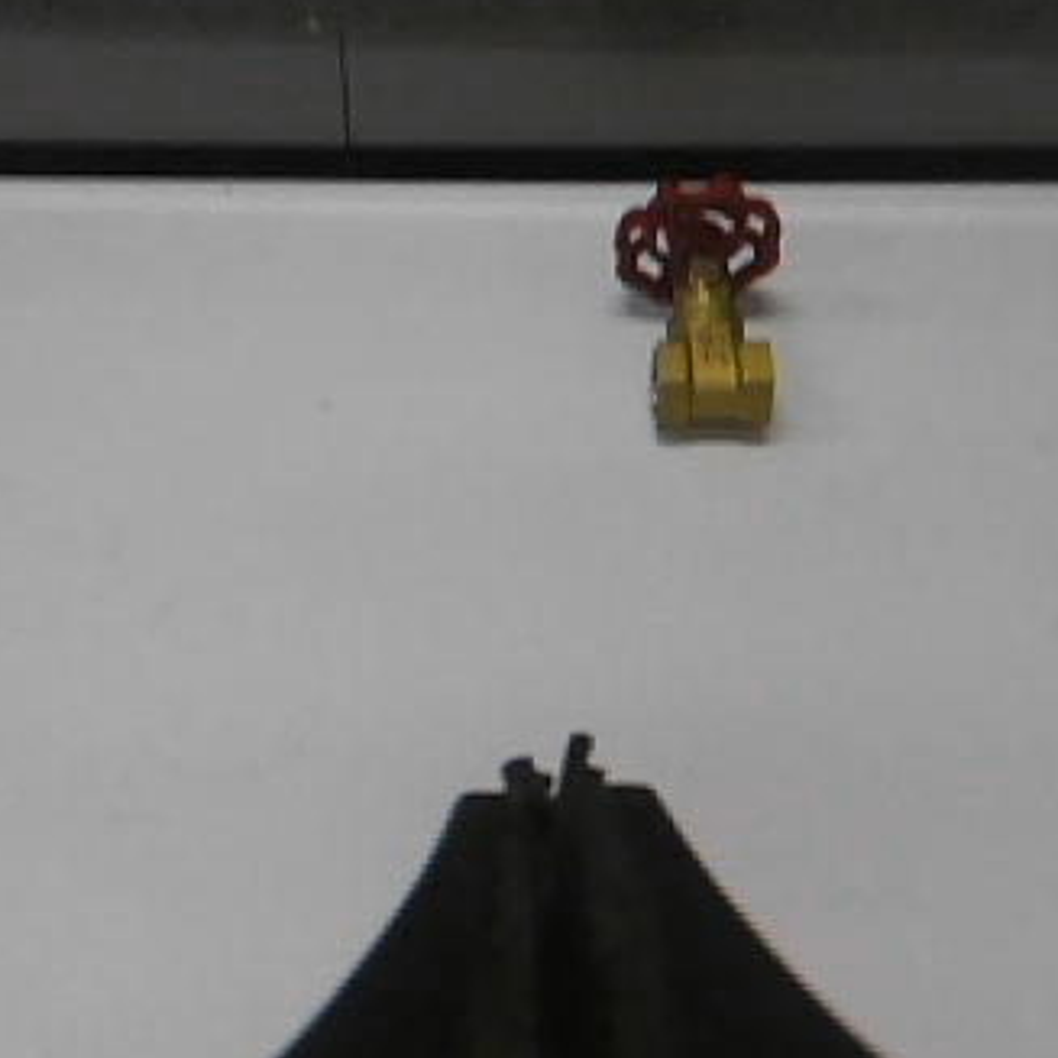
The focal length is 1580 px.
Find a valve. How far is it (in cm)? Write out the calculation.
Pixel: (697, 244)
Edges: (697, 182), (697, 428)
Size in pixels = 428 - 182 = 246 px
Physical size ≈ 7.5 cm
Distance = focal length * physical size / size in pixels = 1580 * 7.5 / 246 = 48.2 cm
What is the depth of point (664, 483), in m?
0.455
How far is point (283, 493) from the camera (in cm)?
45.0
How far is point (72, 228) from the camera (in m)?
0.534
